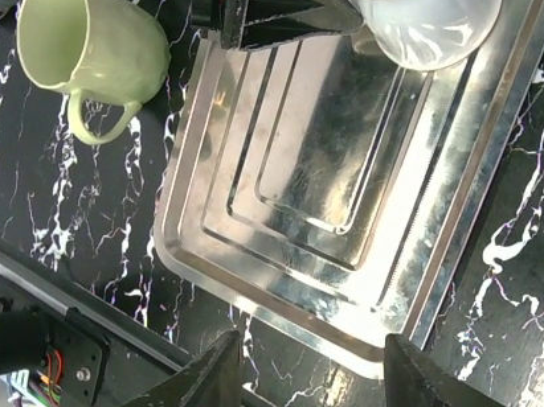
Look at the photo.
How far away from the fingertips is the mug at x=89, y=45?
The distance from the fingertips to the mug at x=89, y=45 is 33.3 centimeters.

Am I, at my fingertips, closer than 16 centimeters to the metal tray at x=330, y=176? Return a boolean.
False

